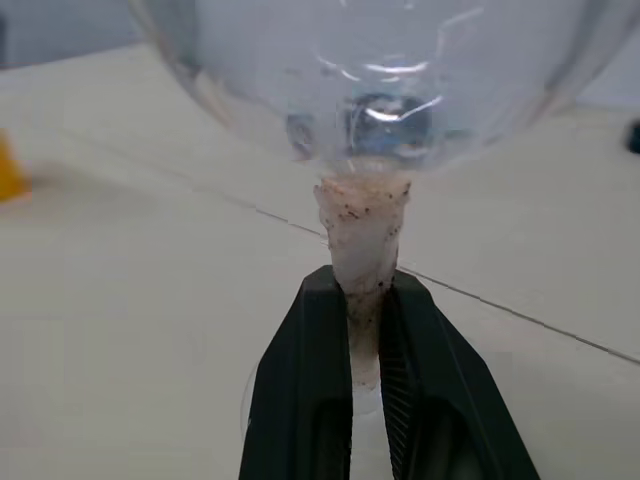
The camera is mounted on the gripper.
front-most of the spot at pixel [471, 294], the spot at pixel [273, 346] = The spot at pixel [273, 346]
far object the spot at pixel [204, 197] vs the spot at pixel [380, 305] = The spot at pixel [204, 197]
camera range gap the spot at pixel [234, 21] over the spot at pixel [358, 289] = 1.2 inches
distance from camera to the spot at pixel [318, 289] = 3.0 inches
